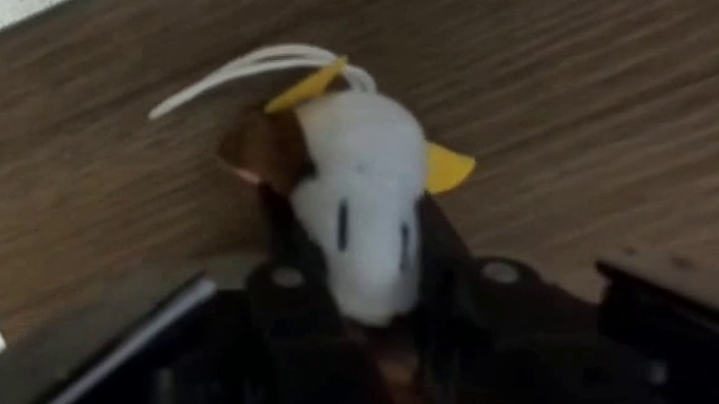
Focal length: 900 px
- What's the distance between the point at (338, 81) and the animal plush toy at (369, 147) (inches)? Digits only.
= 0.8
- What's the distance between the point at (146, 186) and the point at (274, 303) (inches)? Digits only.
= 2.5
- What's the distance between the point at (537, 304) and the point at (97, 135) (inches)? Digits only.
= 3.6
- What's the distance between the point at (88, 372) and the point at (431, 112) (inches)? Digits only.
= 3.7
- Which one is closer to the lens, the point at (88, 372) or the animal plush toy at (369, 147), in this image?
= point at (88, 372)
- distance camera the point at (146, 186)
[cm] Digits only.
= 17.6
